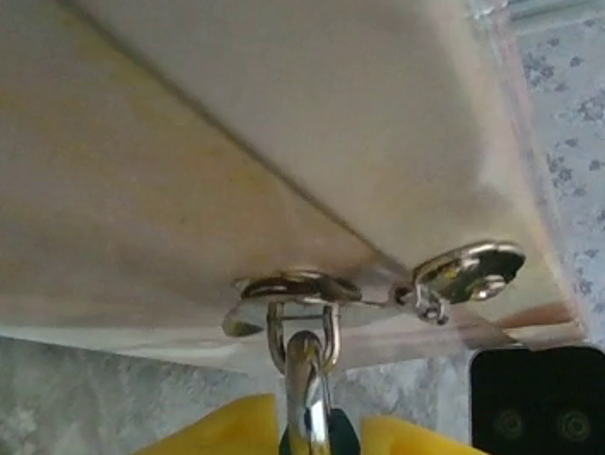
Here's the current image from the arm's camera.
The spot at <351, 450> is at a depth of 3 inches.
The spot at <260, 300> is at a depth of 4 inches.
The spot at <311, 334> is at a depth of 3 inches.
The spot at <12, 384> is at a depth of 5 inches.
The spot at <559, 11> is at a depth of 28 inches.
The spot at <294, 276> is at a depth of 3 inches.
